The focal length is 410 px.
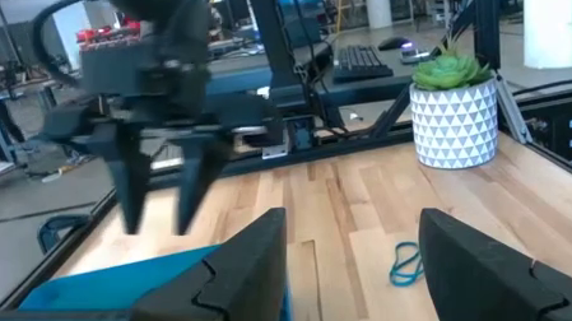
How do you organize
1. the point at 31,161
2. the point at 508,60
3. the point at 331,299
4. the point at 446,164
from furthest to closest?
the point at 31,161
the point at 508,60
the point at 446,164
the point at 331,299

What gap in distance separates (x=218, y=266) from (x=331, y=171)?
659mm

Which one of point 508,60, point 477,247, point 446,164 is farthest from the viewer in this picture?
point 508,60

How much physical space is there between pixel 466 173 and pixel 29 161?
4259mm

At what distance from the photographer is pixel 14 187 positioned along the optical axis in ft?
11.755

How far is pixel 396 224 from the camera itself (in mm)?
530

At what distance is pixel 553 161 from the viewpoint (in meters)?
0.579

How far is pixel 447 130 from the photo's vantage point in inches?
24.33

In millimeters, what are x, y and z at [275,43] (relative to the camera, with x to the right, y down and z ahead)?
(-16, -194, 688)

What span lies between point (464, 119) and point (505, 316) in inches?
23.43

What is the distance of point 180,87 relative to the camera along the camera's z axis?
11.87 inches

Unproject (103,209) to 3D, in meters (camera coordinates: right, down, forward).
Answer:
(-0.325, 0.088, 0.766)

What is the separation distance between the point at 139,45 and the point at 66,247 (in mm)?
471

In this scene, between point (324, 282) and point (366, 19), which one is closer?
point (324, 282)

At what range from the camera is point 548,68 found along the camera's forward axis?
3.474 meters

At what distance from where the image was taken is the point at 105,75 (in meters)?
0.300

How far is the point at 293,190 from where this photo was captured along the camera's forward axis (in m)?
0.688

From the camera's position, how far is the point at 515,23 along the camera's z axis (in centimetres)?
418.5

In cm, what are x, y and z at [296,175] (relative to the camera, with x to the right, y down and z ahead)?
(2.0, 2.6, 74.2)

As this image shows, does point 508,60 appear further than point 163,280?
Yes

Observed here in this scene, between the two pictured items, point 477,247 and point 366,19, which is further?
point 366,19

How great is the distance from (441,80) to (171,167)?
0.561m

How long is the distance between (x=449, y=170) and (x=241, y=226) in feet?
1.088
